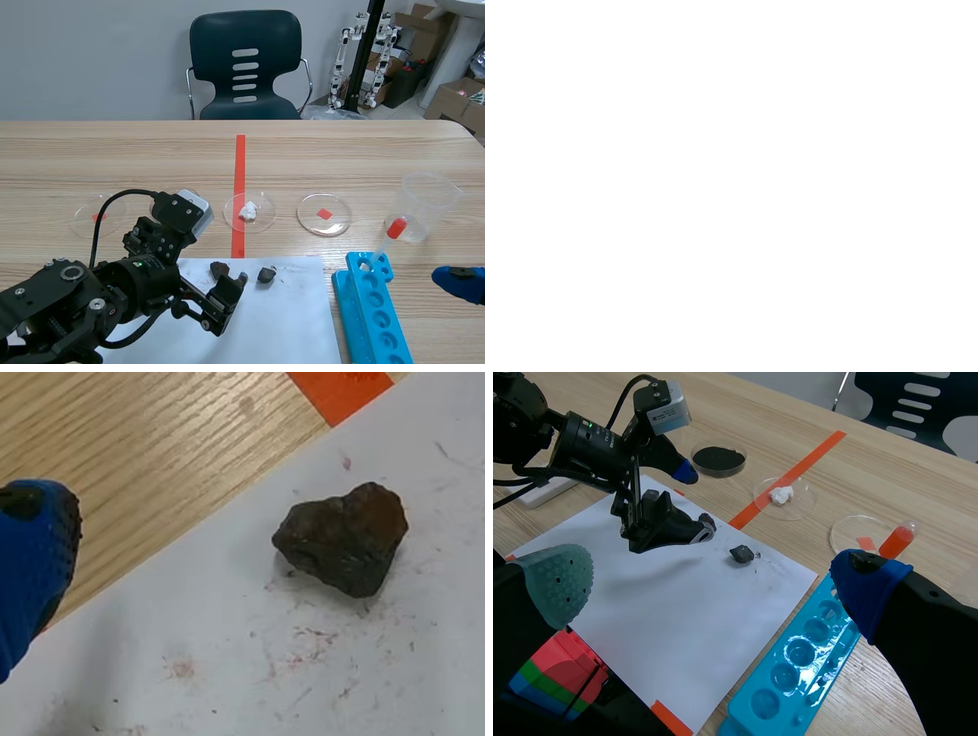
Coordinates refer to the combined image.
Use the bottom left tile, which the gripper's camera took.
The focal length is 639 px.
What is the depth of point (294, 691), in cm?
14.0
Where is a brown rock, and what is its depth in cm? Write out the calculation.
Location: (343, 539)
Opposite edges: (295, 505), (393, 555)
Span in the image = sqrt((393 - 295)**2 + (555 - 505)**2) = 110 px
Actual span ~ 2.3 cm
Depth = focal length * actual span / span in the image = 639 * 2.3 / 110 = 13.4 cm
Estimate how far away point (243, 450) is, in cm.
15.4
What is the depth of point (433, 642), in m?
0.143
